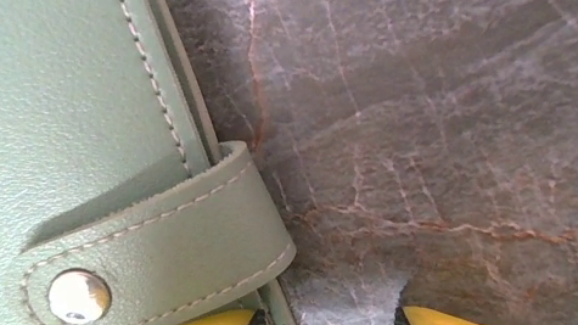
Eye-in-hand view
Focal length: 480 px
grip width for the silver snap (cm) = 1.2
